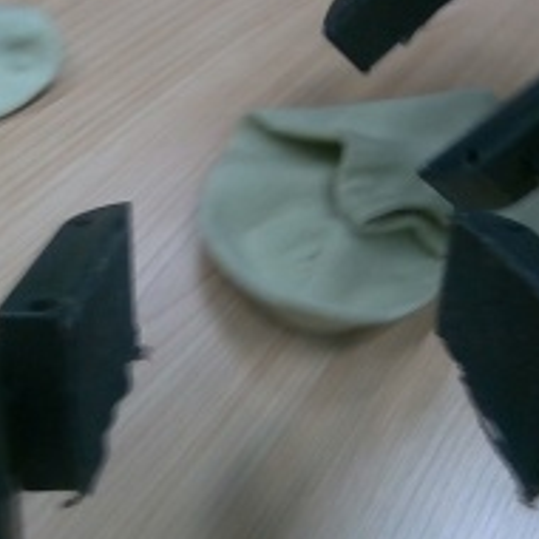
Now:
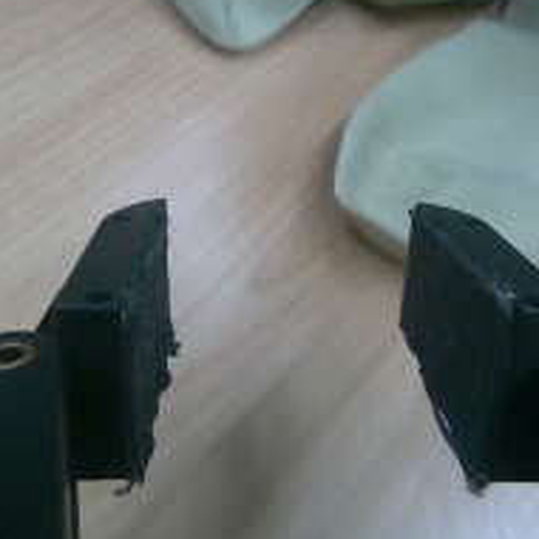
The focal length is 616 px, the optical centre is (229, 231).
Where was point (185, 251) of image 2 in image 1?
hidden
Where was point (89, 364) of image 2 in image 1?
on the gripper
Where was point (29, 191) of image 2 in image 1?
out of view
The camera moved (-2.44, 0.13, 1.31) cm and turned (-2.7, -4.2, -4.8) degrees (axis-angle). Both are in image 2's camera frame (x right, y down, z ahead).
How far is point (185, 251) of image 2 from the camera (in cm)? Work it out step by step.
Same point in image 1: hidden, so can't triangulate
Depth by eye ≈ 16.0 cm
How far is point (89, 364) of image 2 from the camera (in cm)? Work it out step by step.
Same point in image 1: it moves with the camera, so can't triangulate
Depth by eye ≈ 7.3 cm
